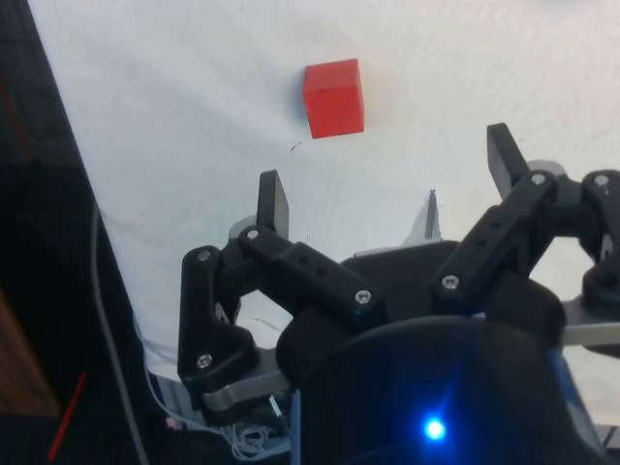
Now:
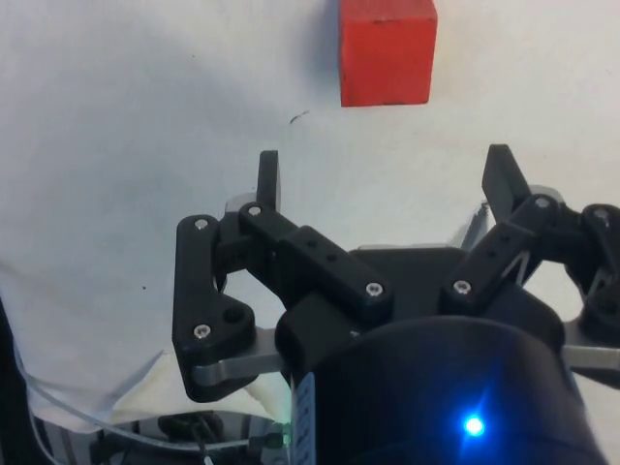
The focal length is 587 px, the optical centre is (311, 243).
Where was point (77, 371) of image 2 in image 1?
[177, 334]
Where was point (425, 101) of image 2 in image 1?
[362, 130]
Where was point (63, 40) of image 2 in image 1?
[151, 115]
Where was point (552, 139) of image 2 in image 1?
[468, 144]
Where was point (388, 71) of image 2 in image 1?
[335, 116]
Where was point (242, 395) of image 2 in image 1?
hidden
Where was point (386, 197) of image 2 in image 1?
[364, 192]
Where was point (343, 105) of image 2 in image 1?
[314, 137]
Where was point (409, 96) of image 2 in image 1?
[352, 128]
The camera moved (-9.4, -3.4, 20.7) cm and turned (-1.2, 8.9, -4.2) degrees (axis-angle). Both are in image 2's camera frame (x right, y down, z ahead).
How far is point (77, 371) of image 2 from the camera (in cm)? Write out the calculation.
In image 1: (177, 334)
Lens distortion: small
With the camera's turn undone = (177, 334) rotated by (1.2, -8.9, 4.2) degrees = (71, 312)
Parallax in y = 312 - 371 = -59 px
Pixels from centre = 312 - 243 = 69 px
Depth = (focal length * move down - pixels from centre * move ahead) / parallax = (587 * (-3.4) - 69 * 20.7) / (-59) = (-1995.8 - 1428.3) / (-59) = -3424.1 / (-59) = 58.0 cm
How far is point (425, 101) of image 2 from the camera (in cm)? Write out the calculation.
In image 1: (362, 130)
Lens distortion: small
With the camera's turn undone = (362, 130) rotated by (1.2, -8.9, 4.2) degrees = (279, 118)
Parallax in x = 279 - 425 = -146 px
Pixels from centre = 279 - 311 = -32 px
Depth = (focal length * move right - pixels from centre * move ahead) / parallax = (587 * (-9.4) - (-32) * 20.7) / (-146) = (-5517.8 - (-662.4)) / (-146) = -4855.4 / (-146) = 33.3 cm
